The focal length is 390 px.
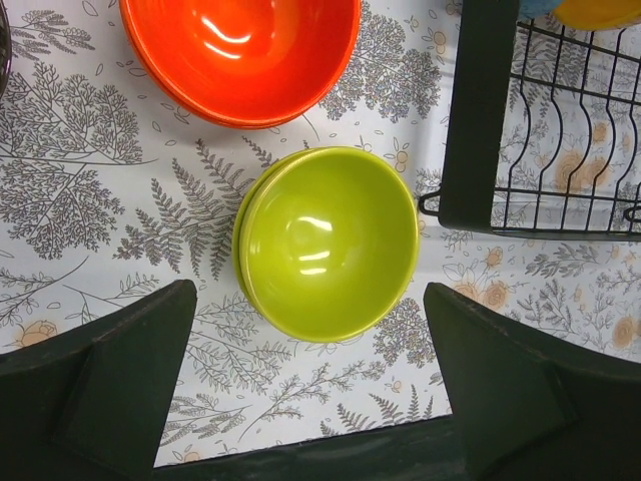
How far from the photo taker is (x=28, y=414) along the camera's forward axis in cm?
6.4

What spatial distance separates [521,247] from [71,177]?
370 mm

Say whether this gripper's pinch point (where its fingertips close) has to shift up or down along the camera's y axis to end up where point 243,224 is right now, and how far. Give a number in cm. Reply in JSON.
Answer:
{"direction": "up", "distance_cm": 2.8}

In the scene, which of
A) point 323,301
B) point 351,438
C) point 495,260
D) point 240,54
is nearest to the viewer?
point 240,54

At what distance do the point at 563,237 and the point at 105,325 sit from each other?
1.079ft

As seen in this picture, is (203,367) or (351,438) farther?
(351,438)

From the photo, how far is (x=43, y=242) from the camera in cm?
22.4

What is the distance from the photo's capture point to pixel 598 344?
0.442m

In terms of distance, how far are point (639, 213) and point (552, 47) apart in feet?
0.705

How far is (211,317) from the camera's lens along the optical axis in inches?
10.57

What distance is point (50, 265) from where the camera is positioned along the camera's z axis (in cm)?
22.7

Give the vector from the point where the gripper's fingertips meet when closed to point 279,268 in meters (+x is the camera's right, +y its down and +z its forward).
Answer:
(-0.019, -0.003, 0.096)

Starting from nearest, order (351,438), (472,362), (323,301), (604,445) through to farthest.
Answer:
(604,445) < (472,362) < (323,301) < (351,438)

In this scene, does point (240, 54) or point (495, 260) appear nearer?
point (240, 54)

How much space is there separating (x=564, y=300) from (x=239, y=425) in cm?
34.7

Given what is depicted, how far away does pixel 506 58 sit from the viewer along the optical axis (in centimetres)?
24.0

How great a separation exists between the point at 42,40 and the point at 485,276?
36.6cm

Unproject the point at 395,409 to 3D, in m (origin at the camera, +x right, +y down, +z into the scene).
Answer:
(0.072, 0.145, 0.343)

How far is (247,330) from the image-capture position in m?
0.280

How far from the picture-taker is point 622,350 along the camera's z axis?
1.518 ft

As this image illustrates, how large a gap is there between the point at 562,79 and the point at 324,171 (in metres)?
0.279

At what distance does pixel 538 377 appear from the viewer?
7.6 centimetres

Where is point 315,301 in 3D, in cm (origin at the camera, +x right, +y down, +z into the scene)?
(0.2, 3.6, 25.0)

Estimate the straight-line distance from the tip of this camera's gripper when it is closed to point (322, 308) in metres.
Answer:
0.101

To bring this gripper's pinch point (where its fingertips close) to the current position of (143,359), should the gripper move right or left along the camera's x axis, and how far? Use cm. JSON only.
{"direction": "left", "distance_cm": 4.5}

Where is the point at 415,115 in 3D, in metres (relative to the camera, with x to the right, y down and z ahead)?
(0.079, -0.099, 0.303)

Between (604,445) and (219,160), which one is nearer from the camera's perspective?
(604,445)
